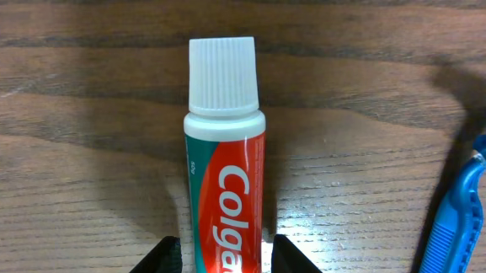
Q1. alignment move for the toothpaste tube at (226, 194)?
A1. Right: 0.003 meters; up: 0.028 meters

